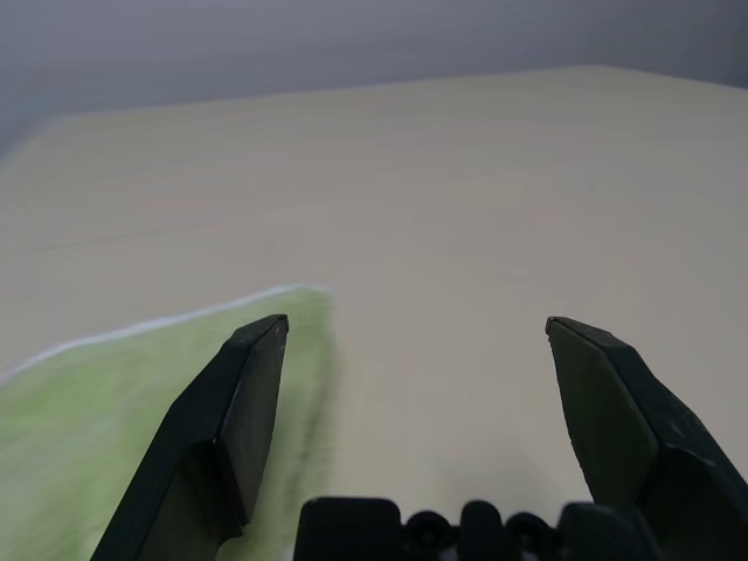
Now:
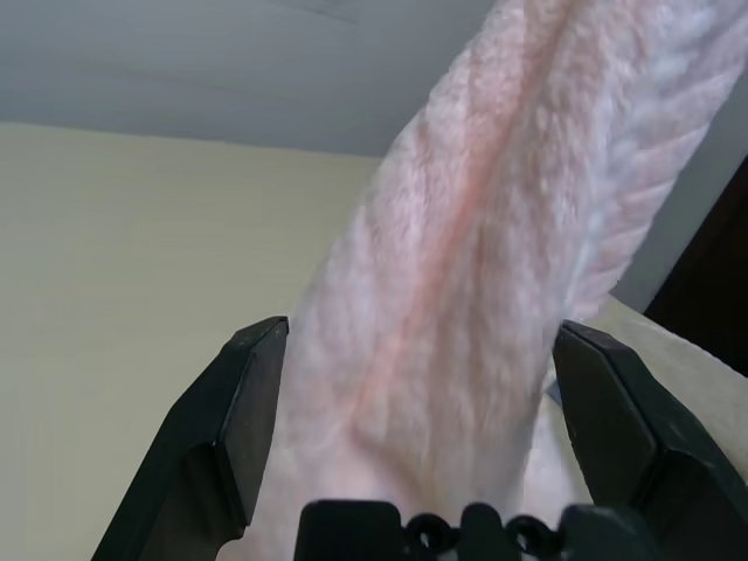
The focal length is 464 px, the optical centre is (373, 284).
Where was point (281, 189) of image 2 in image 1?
[490, 103]
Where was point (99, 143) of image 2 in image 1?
[332, 99]
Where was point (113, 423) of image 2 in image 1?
[444, 224]
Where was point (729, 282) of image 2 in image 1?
out of view
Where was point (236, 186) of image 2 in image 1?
[451, 106]
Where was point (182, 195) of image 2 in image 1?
[412, 116]
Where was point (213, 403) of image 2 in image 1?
on the gripper
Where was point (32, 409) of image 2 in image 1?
[383, 220]
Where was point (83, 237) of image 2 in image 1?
[356, 144]
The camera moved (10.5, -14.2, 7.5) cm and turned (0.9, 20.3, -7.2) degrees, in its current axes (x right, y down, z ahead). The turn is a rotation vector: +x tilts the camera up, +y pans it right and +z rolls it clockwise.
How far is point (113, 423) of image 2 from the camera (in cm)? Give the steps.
Match in image 1: (444, 224)
Lens distortion: small
With the camera's turn undone = (444, 224) rotated by (-0.9, -20.3, 7.2) degrees = (285, 230)
Parallax in y = 230 - 423 = -193 px
Pixels from centre = 230 - 284 = -54 px
Depth = (focal length · move down - pixels from centre · move ahead) / parallax = (464 · (-14.2) - (-54) · 7.5) / (-193) = (-6588.8 - (-405)) / (-193) = -6183.8 / (-193) = 32.0 cm
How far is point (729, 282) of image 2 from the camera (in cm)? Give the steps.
Match in image 1: out of view, so can't triangulate
Depth by eye ≈ 169.5 cm
